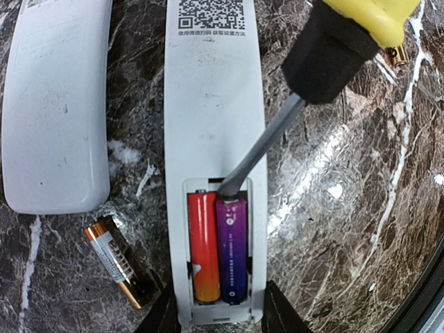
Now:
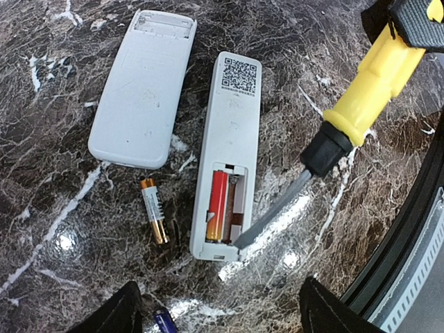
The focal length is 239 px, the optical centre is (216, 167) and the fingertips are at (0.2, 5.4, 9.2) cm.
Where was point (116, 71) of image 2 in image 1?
[10, 79]
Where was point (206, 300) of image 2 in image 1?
out of view
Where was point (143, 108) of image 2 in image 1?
[47, 123]
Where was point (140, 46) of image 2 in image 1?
[33, 28]
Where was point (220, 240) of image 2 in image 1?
[218, 299]
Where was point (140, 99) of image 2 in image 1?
[41, 110]
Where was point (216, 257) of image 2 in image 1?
[216, 319]
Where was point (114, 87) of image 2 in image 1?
[10, 106]
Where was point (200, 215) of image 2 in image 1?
[178, 271]
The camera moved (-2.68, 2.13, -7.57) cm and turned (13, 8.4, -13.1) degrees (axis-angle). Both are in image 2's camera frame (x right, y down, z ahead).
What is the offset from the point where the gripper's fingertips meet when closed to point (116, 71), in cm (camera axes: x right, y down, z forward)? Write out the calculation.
Same point in image 1: (10, 79)
Lens distortion: too large to triangulate
Depth by eye ≈ 14.6 cm
Right of the camera ≈ -6.9 cm
Down from the camera ≈ -6.7 cm
Offset = (right, down, depth) − fingertips = (-6.9, -6.7, 14.6) − (0.2, 5.4, 9.2) = (-7.1, -12.1, 5.4) cm
Between the fingers? no
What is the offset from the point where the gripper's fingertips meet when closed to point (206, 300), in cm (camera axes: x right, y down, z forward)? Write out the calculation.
Same point in image 1: out of view, so can't triangulate
Depth by eye ≈ 15.1 cm
Right of the camera ≈ -0.7 cm
Down from the camera ≈ 9.5 cm
Offset = (right, down, depth) − fingertips = (-0.7, 9.5, 15.1) − (0.2, 5.4, 9.2) = (-0.9, 4.1, 5.9) cm
Between the fingers? no
